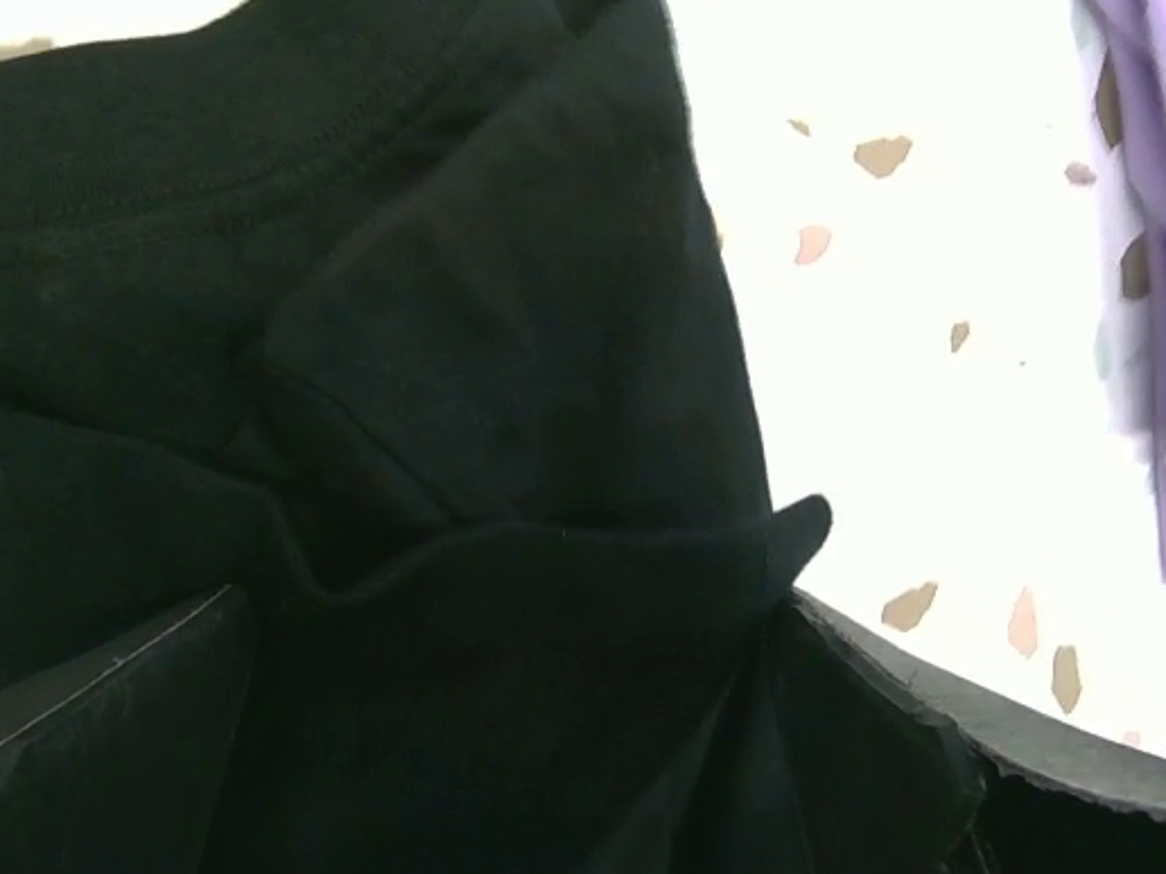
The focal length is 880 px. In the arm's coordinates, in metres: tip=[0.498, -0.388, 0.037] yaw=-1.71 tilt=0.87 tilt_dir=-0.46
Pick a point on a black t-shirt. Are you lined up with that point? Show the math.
Black t-shirt: pixel (315, 310)
Spot straight below the gripper: (477, 588)
Gap right in the image ~ -0.029 m
Gap up in the image ~ 0.049 m
Image right, in the arm's axes = (cos(yaw), sin(yaw)) = (cos(-1.71), sin(-1.71)) = (-0.139, -0.990)
Image up, in the arm's axes = (-sin(yaw), cos(yaw)) = (0.990, -0.139)
Move = gap right * image right + gap up * image up = -0.029 * (-0.139, -0.990) + 0.049 * (0.990, -0.139) = (0.053, 0.022) m
Target = tip + move = (0.498, -0.388) + (0.053, 0.022) = (0.551, -0.366) m
Length of the move = sqrt(0.053**2 + 0.022**2) = 0.057 m
Lined up (within 0.02 m)? 0.057 >= 0.02, so no
